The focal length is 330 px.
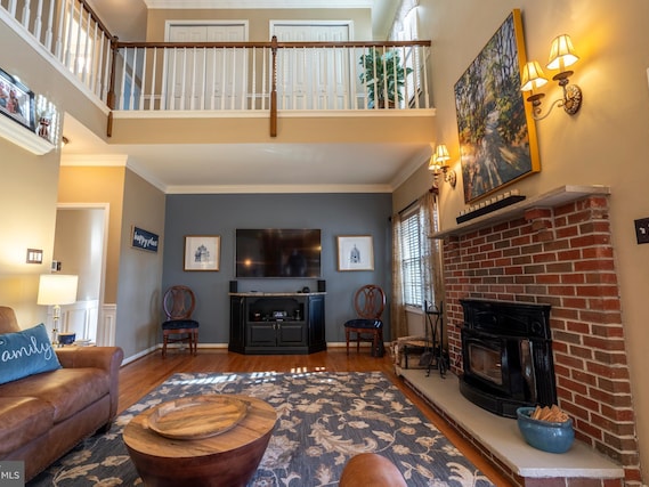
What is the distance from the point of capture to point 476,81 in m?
2.98

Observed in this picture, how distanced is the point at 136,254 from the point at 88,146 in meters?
1.51

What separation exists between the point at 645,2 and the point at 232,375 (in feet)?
14.0

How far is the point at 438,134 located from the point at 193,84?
10.0 feet

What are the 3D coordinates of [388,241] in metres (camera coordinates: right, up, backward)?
(1.08, 0.04, -5.71)

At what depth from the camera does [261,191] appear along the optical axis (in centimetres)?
568

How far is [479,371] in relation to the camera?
2.73 meters

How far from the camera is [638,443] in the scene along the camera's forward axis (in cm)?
169

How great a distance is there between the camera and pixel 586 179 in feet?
6.40

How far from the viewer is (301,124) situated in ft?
13.1

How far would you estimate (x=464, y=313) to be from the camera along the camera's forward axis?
3.01 m

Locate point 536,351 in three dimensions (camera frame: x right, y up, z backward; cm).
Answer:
(138, -71, -222)

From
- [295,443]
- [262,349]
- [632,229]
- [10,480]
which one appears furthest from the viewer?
[262,349]

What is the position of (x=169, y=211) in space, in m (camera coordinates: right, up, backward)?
(-2.69, 0.55, -5.60)

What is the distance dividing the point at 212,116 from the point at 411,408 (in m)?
3.76

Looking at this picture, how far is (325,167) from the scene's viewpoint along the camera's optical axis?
483 cm

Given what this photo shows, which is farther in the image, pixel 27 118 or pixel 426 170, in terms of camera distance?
pixel 426 170

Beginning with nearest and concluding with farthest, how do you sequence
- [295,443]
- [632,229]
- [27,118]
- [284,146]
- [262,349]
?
[632,229], [295,443], [27,118], [284,146], [262,349]

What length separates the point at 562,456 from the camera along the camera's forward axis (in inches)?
70.5

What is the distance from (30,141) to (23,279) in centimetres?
112

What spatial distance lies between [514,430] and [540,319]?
2.32 ft

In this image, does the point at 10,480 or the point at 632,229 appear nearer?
the point at 10,480

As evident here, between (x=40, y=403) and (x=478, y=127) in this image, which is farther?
(x=478, y=127)
